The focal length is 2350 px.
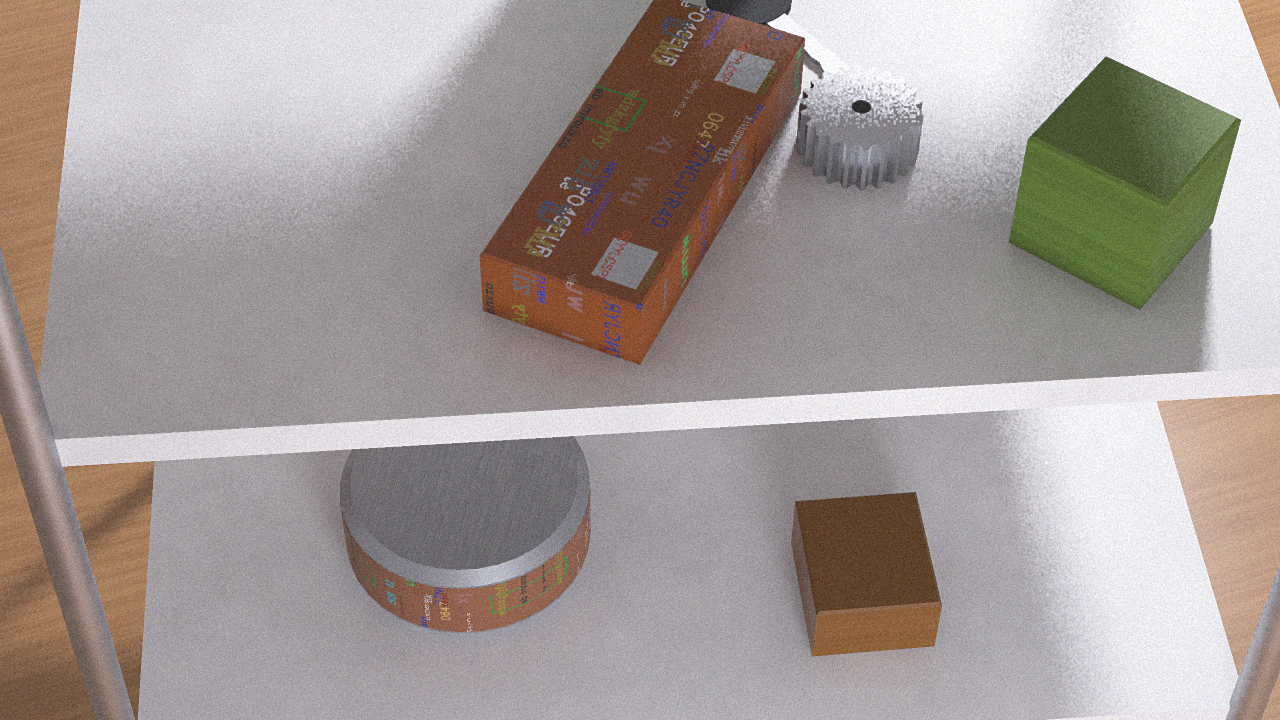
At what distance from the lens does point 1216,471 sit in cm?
108.2

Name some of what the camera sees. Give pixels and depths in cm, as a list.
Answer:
- gear (859, 127): 68.3 cm
- block (1122, 181): 63.2 cm

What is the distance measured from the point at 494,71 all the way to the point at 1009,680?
0.266 m

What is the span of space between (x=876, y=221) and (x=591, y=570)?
0.194m

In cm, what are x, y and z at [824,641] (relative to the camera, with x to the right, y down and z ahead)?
(6.2, 9.4, 78.4)

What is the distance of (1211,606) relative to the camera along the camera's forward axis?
31.73 inches

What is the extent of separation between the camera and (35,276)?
1.156 metres

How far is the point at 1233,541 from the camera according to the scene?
105.6 cm

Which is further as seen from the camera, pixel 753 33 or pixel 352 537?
pixel 352 537

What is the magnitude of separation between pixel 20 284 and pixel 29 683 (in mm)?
235

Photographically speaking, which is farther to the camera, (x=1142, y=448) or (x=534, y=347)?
(x=1142, y=448)

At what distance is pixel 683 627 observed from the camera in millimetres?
798

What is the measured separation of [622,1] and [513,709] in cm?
23.4

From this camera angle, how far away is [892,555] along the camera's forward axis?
0.787 m

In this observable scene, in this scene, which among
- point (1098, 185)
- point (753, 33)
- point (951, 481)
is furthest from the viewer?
point (951, 481)

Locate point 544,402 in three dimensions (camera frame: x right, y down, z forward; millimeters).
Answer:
(-26, 12, 635)

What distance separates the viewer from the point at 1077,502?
835 mm

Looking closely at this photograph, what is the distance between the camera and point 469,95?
2.346 feet
